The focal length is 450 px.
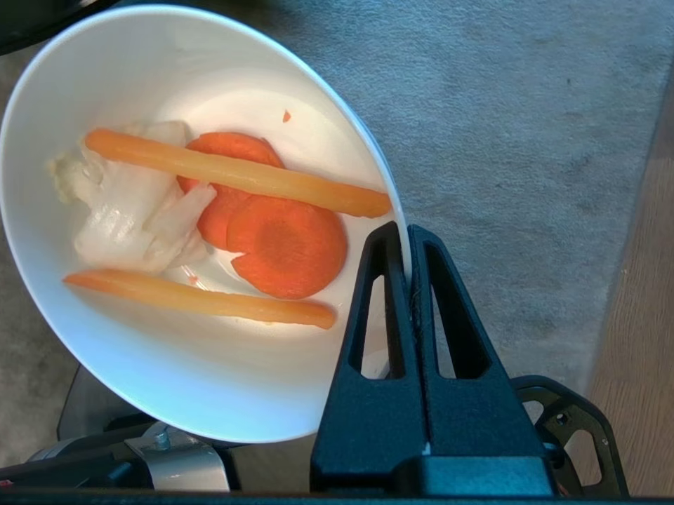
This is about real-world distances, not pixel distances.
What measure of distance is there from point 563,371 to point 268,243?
2.561ft

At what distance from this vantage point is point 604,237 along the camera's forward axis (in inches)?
28.37

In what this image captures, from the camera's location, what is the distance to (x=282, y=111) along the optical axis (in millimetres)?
141

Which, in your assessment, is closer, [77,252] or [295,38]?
[77,252]

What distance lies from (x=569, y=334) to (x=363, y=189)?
757 mm

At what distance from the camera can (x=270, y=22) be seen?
739mm

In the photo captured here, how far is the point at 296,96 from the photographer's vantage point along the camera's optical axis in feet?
0.449

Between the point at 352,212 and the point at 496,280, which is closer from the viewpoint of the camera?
the point at 352,212

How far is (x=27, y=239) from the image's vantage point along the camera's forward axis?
13.5 cm

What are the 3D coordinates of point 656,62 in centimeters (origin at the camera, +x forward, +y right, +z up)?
(68.2, 51.0, 30.5)

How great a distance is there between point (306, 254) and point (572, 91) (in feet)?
2.433

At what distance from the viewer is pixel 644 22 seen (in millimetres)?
676

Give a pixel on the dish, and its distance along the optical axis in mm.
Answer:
[128, 364], 150 mm

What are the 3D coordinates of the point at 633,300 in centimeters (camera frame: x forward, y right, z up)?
(74.9, 51.8, -8.4)

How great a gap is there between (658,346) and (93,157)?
90.9cm

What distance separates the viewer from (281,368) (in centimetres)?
15.7

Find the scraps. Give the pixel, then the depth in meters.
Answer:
(233, 217), 0.149 meters

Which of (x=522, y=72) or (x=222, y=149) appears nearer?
(x=222, y=149)

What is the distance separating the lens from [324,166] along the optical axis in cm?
14.2
